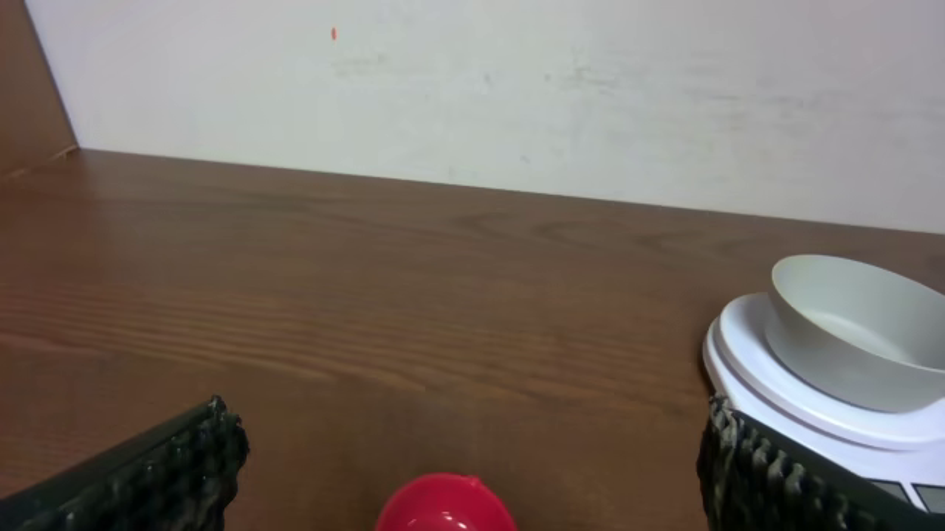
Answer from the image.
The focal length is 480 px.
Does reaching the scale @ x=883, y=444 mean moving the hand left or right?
Going by the photo, right.
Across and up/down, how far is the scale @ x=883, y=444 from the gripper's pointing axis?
It's 0.233 metres right and 0.139 metres down in the gripper's frame.
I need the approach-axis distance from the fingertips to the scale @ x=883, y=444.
The scale @ x=883, y=444: 0.128 metres.
